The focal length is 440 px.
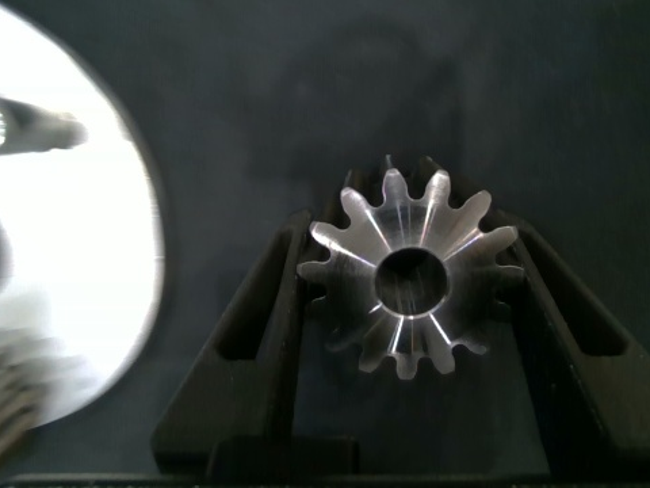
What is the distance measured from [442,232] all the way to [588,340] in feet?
0.115

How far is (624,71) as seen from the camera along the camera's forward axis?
112 millimetres

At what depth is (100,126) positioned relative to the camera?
12.7 cm

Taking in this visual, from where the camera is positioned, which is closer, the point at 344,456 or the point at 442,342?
the point at 344,456

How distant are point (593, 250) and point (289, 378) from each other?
0.102 m

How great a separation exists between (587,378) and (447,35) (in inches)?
3.60

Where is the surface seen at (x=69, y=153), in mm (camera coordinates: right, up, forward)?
(-71, 25, 129)

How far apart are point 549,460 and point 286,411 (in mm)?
50

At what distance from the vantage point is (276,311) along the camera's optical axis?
0.086m

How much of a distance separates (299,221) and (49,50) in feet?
0.263

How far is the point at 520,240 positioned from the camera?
10.0 centimetres

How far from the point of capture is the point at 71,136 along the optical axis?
12.7 centimetres

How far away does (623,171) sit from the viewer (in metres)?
0.120

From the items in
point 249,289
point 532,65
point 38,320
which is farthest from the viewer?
point 38,320

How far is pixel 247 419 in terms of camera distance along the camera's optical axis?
67 millimetres

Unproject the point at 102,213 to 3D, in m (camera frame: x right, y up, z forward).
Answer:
(-0.064, 0.009, 0.133)

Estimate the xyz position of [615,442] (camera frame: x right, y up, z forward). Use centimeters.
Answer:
(4.1, -2.8, 5.9)

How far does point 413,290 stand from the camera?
10.0 cm

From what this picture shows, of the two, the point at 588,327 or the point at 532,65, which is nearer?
the point at 588,327

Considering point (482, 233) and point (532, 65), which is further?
point (532, 65)

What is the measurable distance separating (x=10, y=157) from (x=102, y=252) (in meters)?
0.035

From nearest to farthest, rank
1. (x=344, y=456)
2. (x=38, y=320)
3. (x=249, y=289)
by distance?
(x=344, y=456)
(x=249, y=289)
(x=38, y=320)

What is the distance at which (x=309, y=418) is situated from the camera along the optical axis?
0.503 feet
